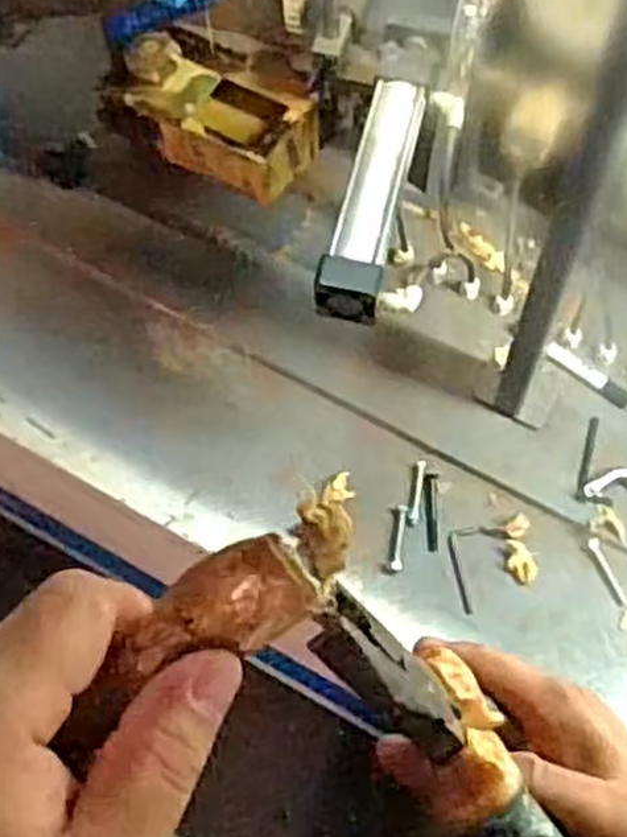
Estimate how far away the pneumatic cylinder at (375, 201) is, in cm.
80.8
